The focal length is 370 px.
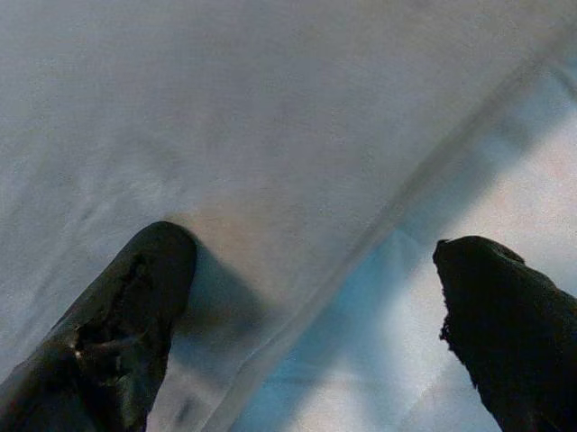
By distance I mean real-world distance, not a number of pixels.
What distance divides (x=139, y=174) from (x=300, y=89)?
0.054 meters

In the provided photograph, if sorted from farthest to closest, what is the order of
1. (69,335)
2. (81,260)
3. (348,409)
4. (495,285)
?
1. (348,409)
2. (81,260)
3. (495,285)
4. (69,335)

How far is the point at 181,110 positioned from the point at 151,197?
0.090ft

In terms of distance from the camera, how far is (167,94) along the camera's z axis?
0.111 m

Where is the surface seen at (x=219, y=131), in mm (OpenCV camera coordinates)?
(-20, -24, 109)

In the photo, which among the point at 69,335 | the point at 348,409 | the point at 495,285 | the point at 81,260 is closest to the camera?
the point at 69,335

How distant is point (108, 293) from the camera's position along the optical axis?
0.068 meters

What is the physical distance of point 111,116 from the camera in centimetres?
11.1

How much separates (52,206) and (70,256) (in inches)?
0.62

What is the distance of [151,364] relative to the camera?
6.9 centimetres

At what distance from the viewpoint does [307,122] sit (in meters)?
0.109

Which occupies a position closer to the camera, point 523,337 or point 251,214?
point 523,337

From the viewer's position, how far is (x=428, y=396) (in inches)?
6.37

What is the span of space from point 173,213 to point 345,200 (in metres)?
0.051

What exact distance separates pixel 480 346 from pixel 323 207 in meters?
0.053

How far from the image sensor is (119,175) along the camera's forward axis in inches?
4.32

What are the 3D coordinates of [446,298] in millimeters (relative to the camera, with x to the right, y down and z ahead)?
(44, 23, 101)

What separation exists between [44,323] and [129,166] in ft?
0.160

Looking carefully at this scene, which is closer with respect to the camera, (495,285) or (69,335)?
(69,335)

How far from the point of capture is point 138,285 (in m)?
0.074

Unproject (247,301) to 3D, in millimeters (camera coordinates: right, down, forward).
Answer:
(-11, 26, 110)

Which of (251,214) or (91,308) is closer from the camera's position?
(91,308)

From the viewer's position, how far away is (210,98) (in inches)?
4.32
